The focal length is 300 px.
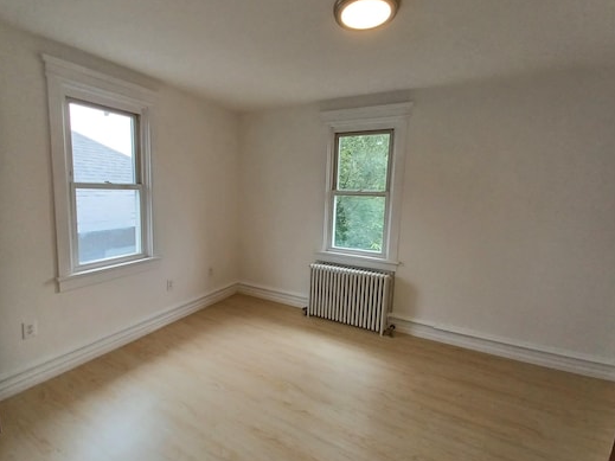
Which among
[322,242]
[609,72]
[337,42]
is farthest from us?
[322,242]

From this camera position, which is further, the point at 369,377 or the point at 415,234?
the point at 415,234

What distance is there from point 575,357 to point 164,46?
157 inches

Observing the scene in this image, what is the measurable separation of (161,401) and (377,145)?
2.94 m

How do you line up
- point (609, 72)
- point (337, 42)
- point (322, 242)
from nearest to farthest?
point (337, 42), point (609, 72), point (322, 242)

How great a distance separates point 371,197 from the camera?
3.27m

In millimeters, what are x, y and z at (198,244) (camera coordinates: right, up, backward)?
(-1290, -162, -3386)

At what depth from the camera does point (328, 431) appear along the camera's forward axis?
1.86m

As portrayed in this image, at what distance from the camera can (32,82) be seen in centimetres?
182

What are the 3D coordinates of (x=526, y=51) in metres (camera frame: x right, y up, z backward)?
(1.47, 1.22, -2.12)

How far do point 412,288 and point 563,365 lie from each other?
1.26 metres

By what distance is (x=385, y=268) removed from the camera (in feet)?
10.6

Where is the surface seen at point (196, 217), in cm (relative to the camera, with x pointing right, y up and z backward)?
(-129, 15, -330)

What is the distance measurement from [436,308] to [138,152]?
127 inches

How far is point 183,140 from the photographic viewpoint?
2.99 m

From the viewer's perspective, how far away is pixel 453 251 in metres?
2.96

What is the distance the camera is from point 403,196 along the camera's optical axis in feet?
10.1

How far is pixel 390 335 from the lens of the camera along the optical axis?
10.3ft

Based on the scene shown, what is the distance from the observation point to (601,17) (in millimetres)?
1723

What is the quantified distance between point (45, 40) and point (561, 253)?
4197 millimetres

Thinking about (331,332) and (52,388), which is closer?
(52,388)

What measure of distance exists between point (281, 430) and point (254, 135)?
10.1ft

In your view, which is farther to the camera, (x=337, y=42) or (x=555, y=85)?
(x=555, y=85)
